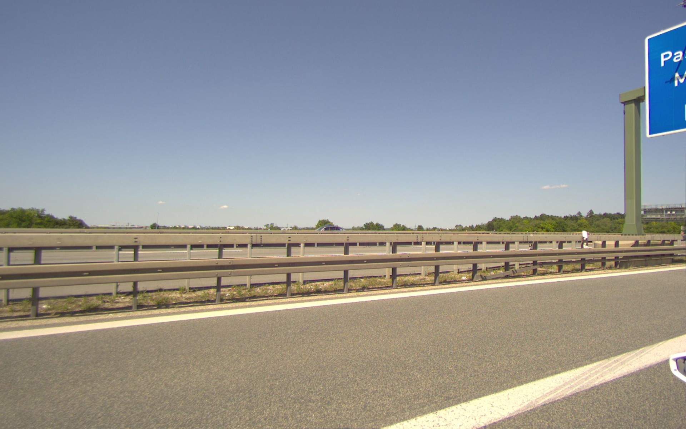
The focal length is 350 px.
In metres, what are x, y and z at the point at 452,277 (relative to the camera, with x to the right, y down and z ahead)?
(3.05, 1.65, 10.02)

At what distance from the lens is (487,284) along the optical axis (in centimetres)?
821

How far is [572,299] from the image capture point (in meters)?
6.76

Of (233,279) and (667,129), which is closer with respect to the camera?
(233,279)

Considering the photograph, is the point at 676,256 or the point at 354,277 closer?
the point at 354,277

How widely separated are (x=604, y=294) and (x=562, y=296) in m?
1.08

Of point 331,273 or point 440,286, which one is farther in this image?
point 331,273

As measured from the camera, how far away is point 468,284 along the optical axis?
8.09 m

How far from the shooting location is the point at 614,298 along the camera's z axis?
270 inches

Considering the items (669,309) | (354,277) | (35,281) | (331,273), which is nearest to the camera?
(35,281)

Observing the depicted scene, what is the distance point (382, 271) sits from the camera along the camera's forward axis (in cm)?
1196

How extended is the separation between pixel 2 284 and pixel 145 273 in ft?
5.62

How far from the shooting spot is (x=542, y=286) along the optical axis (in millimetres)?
8102

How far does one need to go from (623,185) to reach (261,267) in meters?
16.6

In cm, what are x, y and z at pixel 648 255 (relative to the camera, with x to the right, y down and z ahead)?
(1287, 157, 1493)

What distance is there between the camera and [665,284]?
340 inches

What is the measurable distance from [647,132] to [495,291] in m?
12.9

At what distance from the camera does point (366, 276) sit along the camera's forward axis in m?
9.80

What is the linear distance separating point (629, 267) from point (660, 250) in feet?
18.2

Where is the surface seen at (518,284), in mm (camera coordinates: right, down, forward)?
(4051, 1524, 8235)

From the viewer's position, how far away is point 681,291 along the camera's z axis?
7676 millimetres

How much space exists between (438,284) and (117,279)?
653cm

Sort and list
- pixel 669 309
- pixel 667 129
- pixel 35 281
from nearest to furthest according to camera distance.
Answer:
pixel 35 281, pixel 669 309, pixel 667 129
